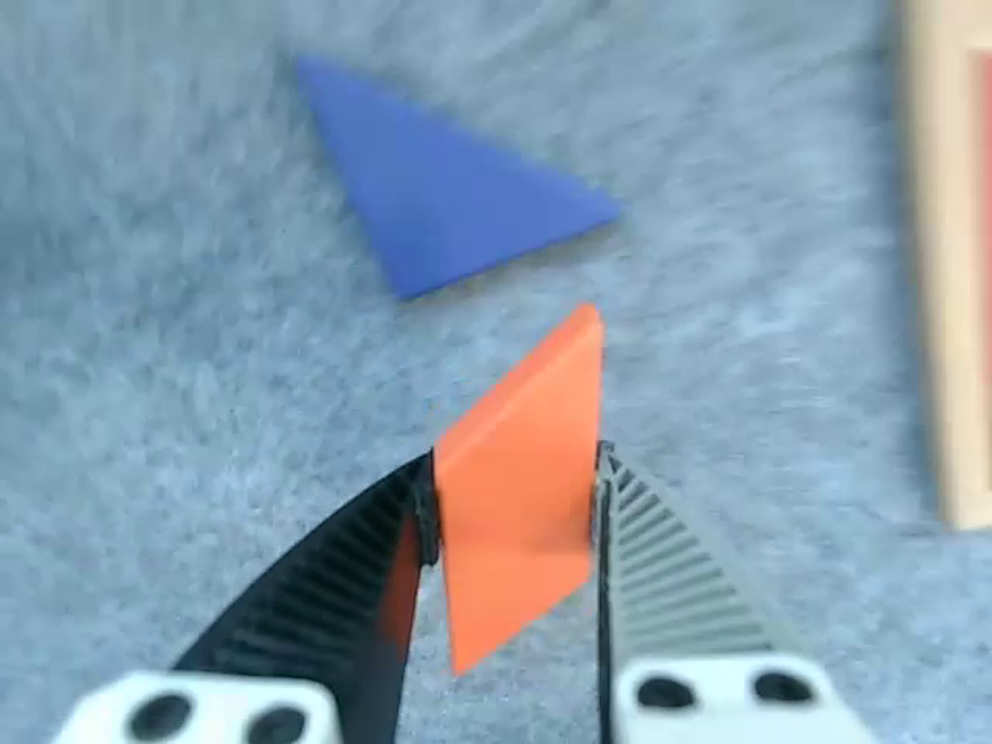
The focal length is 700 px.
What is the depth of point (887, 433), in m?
0.157
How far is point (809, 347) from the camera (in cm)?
14.9
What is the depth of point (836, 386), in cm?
15.3
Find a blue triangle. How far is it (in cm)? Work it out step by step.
Location: (450, 205)
Edges: (389, 281), (460, 133)
Apparent size = √((460 − 389)² + (281 − 133)²) = 164 px
Real size ≈ 3.1 cm
Distance from the camera = focal length × real size / apparent size = 700 × 3.1 / 164 = 13.2 cm
